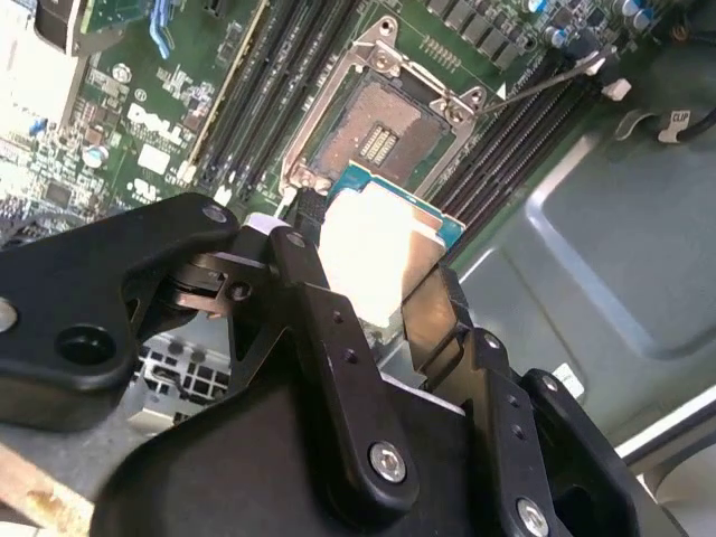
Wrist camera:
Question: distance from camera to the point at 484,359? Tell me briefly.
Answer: I'd estimate 4.4in.

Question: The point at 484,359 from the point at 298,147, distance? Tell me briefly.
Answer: Estimated: 6.2in.

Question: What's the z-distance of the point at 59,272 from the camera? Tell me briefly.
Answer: Its depth is about 2.6in.

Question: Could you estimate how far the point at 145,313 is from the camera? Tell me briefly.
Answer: The point at 145,313 sits about 3.6in away.

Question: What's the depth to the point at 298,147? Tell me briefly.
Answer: Close to 8.9in.

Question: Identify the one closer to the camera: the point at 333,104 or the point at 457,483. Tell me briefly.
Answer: The closer one is the point at 457,483.

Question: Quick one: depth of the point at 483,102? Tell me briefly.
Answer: It's 8.7in away.

